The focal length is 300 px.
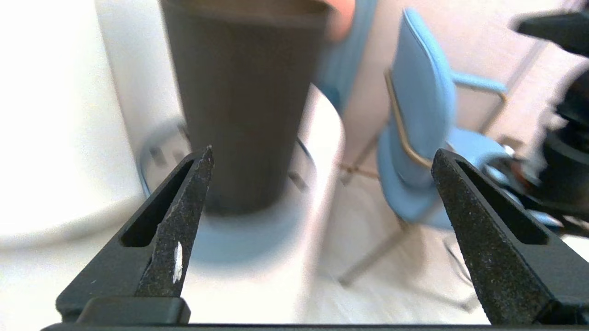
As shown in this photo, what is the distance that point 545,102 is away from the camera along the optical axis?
3.663 ft

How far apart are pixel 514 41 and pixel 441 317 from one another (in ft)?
3.176

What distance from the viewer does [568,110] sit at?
0.328m

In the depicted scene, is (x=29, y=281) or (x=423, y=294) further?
(x=423, y=294)

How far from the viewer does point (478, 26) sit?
1000 mm

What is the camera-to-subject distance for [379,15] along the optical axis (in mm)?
1029

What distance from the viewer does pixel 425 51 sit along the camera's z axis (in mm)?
619

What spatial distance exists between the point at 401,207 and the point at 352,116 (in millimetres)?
563

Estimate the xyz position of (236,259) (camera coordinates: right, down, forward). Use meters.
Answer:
(-0.046, 0.069, 0.236)

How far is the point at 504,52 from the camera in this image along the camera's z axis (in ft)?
3.389

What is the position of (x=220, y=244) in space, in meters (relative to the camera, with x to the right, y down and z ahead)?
(-0.057, 0.057, 0.233)

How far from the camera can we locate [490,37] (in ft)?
3.325

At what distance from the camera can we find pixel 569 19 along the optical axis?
0.284 metres

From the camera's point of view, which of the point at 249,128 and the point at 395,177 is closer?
the point at 249,128

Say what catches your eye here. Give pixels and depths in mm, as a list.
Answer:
- blue chair [428, 138]: 637 mm

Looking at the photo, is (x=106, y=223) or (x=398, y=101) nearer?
(x=106, y=223)

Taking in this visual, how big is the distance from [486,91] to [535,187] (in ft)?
2.701

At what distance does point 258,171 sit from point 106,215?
11.8 cm
